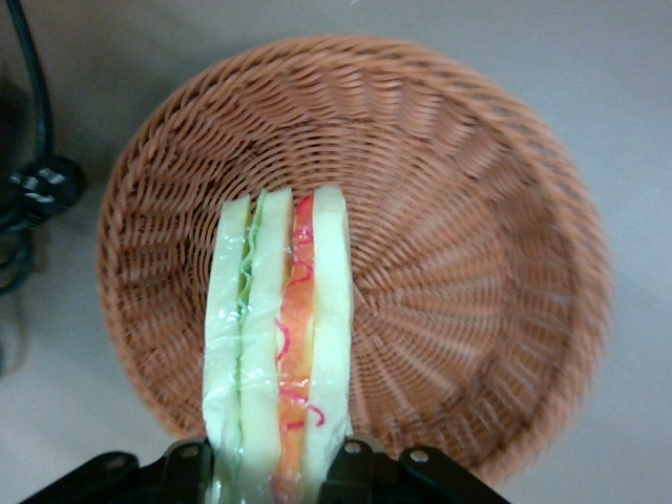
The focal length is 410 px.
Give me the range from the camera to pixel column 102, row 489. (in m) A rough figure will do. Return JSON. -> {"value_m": 0.10}
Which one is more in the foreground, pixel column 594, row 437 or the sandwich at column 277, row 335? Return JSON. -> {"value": "sandwich at column 277, row 335"}
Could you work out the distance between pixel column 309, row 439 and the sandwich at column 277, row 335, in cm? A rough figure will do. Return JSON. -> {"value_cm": 3}
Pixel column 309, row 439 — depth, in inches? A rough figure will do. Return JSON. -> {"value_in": 4}
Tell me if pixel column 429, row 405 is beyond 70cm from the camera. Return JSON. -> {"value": false}
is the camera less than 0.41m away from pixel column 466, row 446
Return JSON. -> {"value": true}
